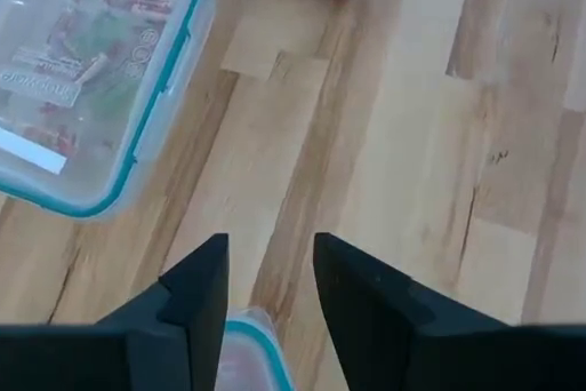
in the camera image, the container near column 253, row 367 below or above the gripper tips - below
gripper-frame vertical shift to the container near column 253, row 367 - down 4 in
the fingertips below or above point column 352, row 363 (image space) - above
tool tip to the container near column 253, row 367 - 5 in
